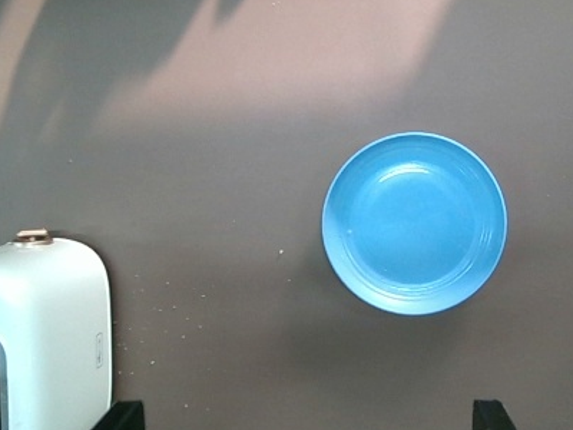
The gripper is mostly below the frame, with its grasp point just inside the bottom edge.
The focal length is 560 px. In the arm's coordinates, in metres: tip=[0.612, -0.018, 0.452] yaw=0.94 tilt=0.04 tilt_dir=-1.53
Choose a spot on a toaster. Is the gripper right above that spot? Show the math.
Toaster: pixel (17, 311)
Spot straight below the gripper: (349, 212)
Offset right in the picture: about -0.283 m
Offset up in the picture: about -0.060 m
Picture right, in the arm's axes = (cos(yaw), sin(yaw)) = (cos(0.94), sin(0.94)) = (0.590, 0.808)
Picture up, in the arm's axes = (-sin(yaw), cos(yaw)) = (-0.808, 0.590)
Move = offset right * picture right + offset up * picture up = -0.283 * (0.590, 0.808) + (-0.060) * (-0.808, 0.590) = (-0.118, -0.264) m
Goal = tip + move = (0.612, -0.018) + (-0.118, -0.264) = (0.494, -0.282) m
Distance to move = sqrt((-0.118)^2 + (-0.264)^2) = 0.289 m
Lined up (within 0.02 m)? 0.289 >= 0.02, so no
